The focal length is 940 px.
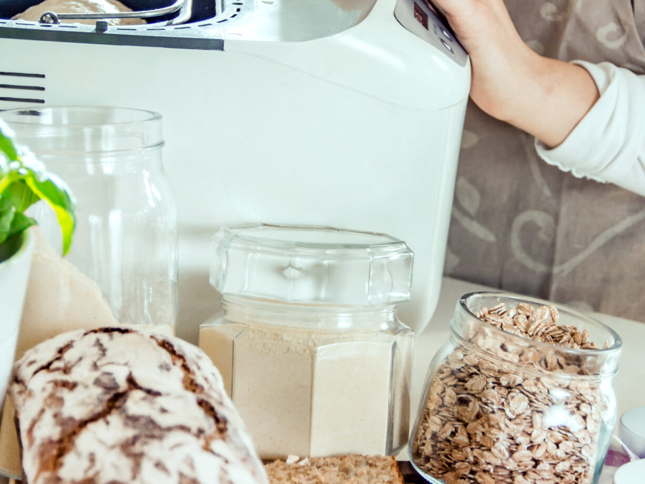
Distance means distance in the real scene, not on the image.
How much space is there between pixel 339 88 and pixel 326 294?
0.15 metres

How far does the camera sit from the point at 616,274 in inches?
40.8

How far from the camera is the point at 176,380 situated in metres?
0.46

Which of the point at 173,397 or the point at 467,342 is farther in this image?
the point at 467,342

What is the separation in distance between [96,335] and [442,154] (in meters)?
0.32

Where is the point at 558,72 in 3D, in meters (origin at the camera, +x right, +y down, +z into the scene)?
(0.22, -0.16, 0.84)

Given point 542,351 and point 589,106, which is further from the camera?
point 589,106

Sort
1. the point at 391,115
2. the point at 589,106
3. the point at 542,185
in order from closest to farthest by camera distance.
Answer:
the point at 391,115
the point at 589,106
the point at 542,185

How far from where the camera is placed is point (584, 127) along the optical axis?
33.3 inches

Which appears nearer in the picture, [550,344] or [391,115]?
[550,344]

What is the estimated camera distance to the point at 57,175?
626 mm

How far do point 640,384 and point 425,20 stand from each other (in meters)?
0.36

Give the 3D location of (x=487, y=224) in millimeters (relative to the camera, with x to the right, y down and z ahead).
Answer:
(187, -20, 1060)

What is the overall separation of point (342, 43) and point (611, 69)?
13.0 inches

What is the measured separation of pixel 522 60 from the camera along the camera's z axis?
826mm

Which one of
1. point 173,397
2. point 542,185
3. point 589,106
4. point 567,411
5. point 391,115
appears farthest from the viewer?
point 542,185

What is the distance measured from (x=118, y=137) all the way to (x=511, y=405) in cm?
30

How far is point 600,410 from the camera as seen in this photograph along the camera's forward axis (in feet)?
1.89

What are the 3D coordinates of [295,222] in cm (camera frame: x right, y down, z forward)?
(-2, -2, 72)

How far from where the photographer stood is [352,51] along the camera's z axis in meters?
0.66

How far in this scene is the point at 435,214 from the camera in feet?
2.42

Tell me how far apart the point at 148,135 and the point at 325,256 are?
14cm

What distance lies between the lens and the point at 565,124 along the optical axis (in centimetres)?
85
